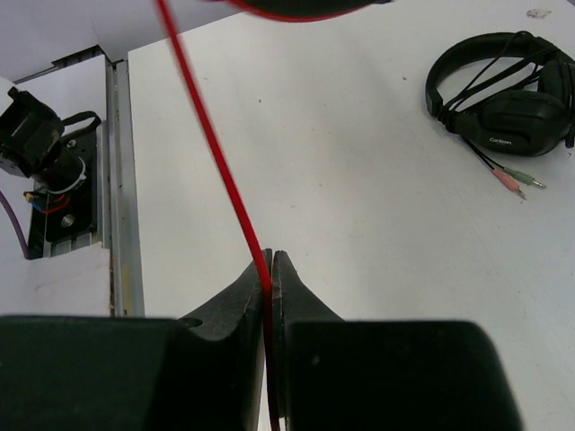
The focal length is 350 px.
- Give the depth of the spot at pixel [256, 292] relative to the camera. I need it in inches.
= 3.9
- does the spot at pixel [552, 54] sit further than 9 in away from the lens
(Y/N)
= Y
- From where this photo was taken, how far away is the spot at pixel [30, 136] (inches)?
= 16.3
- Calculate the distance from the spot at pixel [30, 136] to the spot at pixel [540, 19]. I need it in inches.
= 28.2
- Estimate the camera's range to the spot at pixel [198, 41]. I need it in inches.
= 25.2
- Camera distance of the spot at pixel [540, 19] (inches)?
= 20.4
